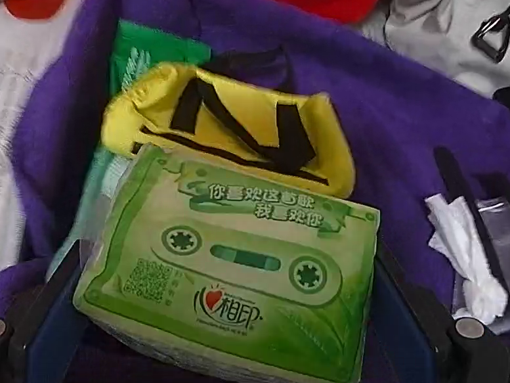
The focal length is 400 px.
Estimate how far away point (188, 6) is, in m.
0.220
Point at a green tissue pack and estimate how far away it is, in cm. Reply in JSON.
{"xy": [223, 272], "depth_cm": 9.2}
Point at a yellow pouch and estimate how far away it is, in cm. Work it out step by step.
Pixel: (230, 121)
Opposite edges: (112, 101), (347, 147)
Span in pixels = sqrt((347 - 112)^2 + (147 - 101)^2) = 239 px
Real span ≈ 10.2 cm
Distance = focal length * real span / span in pixels = 400 * 10.2 / 239 = 17.1 cm
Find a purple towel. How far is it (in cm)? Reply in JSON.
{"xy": [398, 109], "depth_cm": 28.0}
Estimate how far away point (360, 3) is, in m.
0.271
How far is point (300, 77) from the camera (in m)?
0.256
